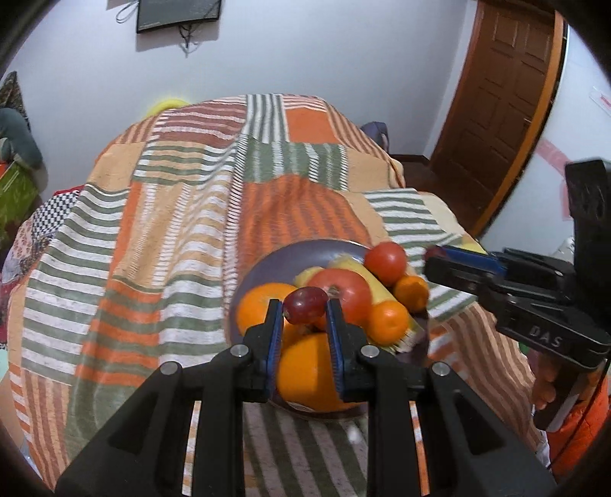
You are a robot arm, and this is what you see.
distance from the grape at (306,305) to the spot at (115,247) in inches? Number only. 11.1
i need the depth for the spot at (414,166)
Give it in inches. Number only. 77.2
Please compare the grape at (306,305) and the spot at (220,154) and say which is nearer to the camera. grape at (306,305)
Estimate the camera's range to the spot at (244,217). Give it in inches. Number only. 11.6
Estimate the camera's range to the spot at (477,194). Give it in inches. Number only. 62.6
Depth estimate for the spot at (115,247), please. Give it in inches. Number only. 9.3
